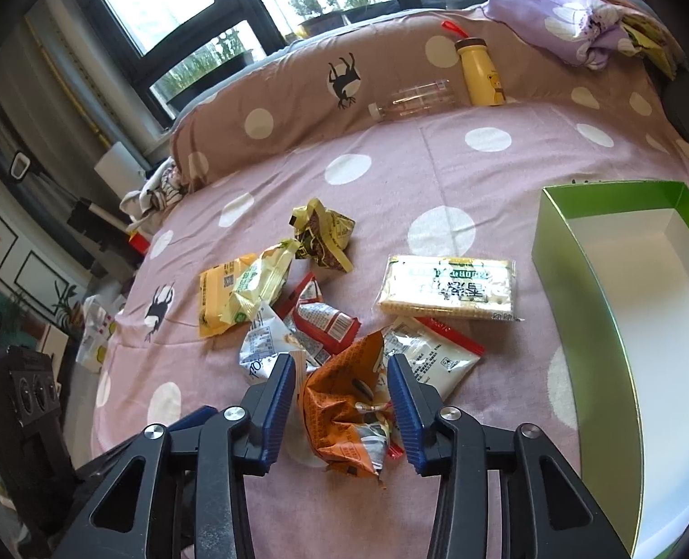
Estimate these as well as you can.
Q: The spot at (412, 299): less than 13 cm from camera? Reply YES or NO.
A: NO
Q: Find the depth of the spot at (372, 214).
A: Looks like 29.9 cm.
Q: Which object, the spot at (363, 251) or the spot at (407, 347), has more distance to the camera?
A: It's the spot at (363, 251).
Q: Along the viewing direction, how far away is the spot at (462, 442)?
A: 6.2 cm or so.
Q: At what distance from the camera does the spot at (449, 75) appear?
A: About 38.5 cm from the camera.
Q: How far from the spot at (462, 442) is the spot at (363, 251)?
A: Straight line: 22.3 cm.
